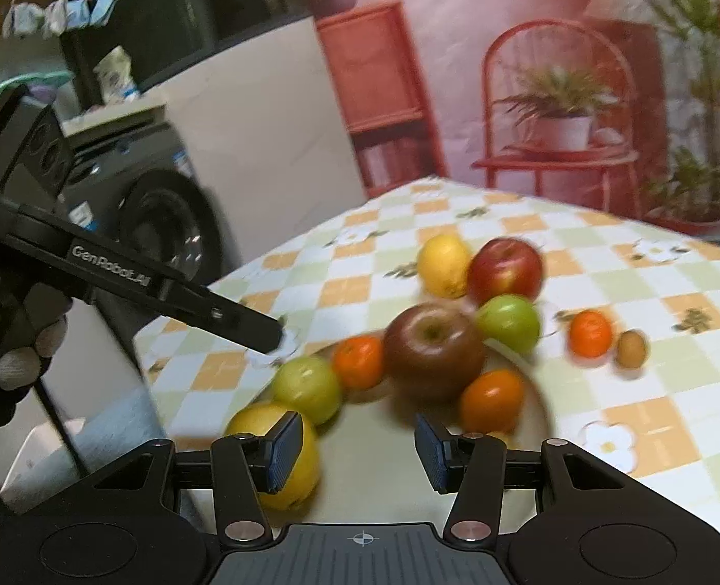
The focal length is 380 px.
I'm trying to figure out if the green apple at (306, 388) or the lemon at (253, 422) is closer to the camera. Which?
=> It's the lemon.
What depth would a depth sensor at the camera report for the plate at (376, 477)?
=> The depth is 8 inches.
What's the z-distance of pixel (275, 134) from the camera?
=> It's roughly 47 inches from the lens.
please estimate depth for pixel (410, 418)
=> It's about 9 inches away.
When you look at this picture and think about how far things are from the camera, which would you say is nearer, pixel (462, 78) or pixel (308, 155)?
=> It's pixel (462, 78).
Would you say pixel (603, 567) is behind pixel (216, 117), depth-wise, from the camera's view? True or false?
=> False
